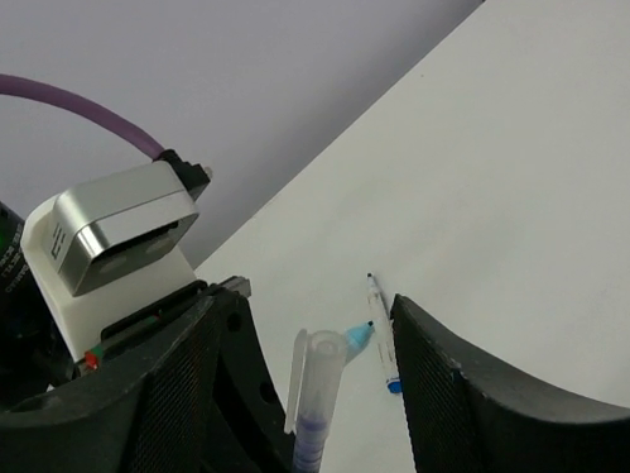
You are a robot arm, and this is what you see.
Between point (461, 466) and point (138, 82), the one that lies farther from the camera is point (138, 82).
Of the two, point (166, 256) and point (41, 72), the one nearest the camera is point (166, 256).
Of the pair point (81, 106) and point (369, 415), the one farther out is point (369, 415).
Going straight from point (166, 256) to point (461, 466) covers 14.5cm.
